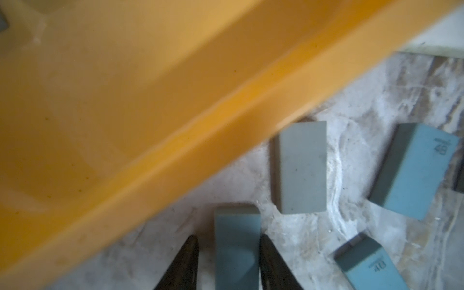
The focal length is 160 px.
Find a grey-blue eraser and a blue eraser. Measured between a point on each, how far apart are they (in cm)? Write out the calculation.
Grey-blue eraser: pixel (237, 221), depth ≈ 8.3 cm
Blue eraser: pixel (423, 147), depth ≈ 8.1 cm
Difference across the image ≈ 9.9 cm
Depth difference = 8.3 - 8.1 = 0.2 cm
Straight-line distance = √(difference across the image² + depth difference²) = √(9.9² + 0.2²) = 9.9 cm
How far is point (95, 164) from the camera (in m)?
0.08
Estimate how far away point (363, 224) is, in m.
0.10
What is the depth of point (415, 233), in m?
0.10
